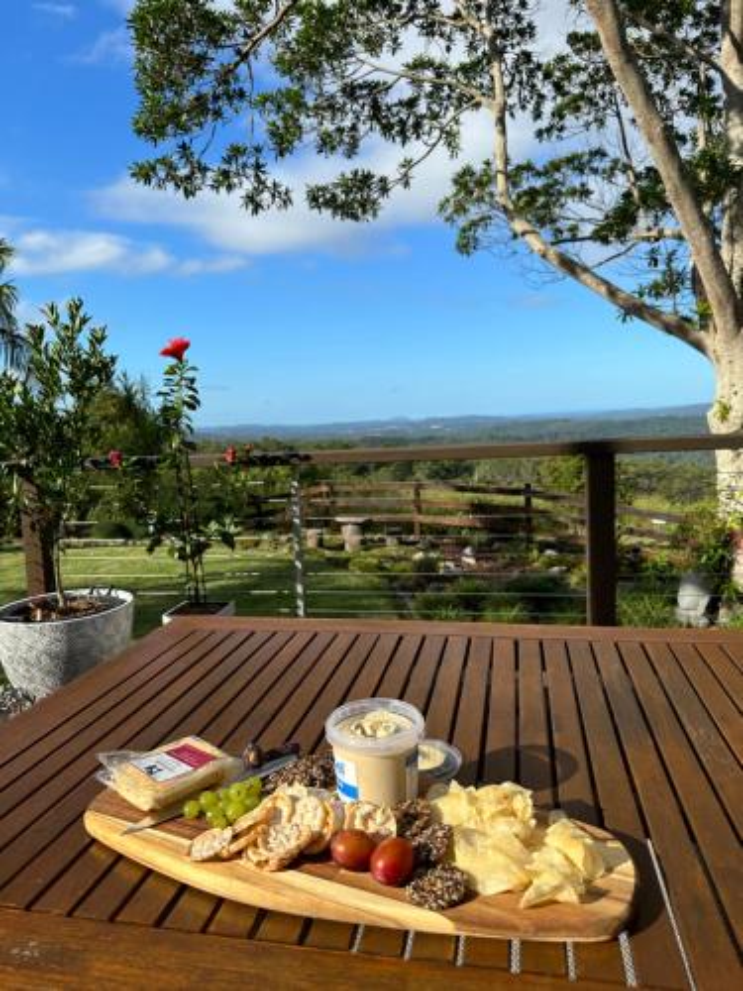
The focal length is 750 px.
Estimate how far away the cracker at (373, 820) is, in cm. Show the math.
Edge pixels: (343, 812), (397, 826)
True size ~ 6.7 cm
Size in the image = sqrt((397 - 343)**2 + (826 - 812)**2) = 56 px
Distance from the camera = focal length * true size / size in the image = 750 * 6.7 / 56 = 89.7 cm
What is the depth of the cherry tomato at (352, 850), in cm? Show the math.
Edge pixels: (330, 845), (374, 845)
True size ~ 5.2 cm
Size in the image = 374 - 330 = 44 px
Distance from the camera = focal length * true size / size in the image = 750 * 5.2 / 44 = 88.6 cm
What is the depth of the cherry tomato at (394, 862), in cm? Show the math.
Edge pixels: (392, 836), (392, 887)
True size ~ 5.8 cm
Size in the image = 887 - 836 = 51 px
Distance from the camera = focal length * true size / size in the image = 750 * 5.8 / 51 = 85.3 cm
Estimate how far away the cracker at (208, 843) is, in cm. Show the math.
Edge pixels: (190, 843), (229, 843)
True size ~ 4.8 cm
Size in the image = 229 - 190 = 39 px
Distance from the camera = focal length * true size / size in the image = 750 * 4.8 / 39 = 92.3 cm
